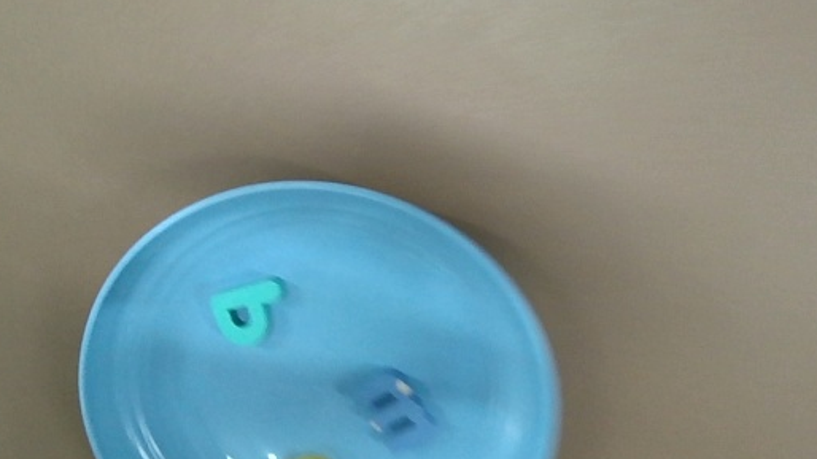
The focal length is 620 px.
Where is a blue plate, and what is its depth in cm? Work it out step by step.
Location: (201, 415)
Edges: (81, 394), (557, 394)
Size in the image = 557 - 81 = 476 px
Actual size: about 19.5 cm
Distance from the camera = focal length * actual size / size in the image = 620 * 19.5 / 476 = 25.4 cm
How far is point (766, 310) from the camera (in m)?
0.252
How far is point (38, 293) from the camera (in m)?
0.276
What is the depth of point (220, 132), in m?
0.247
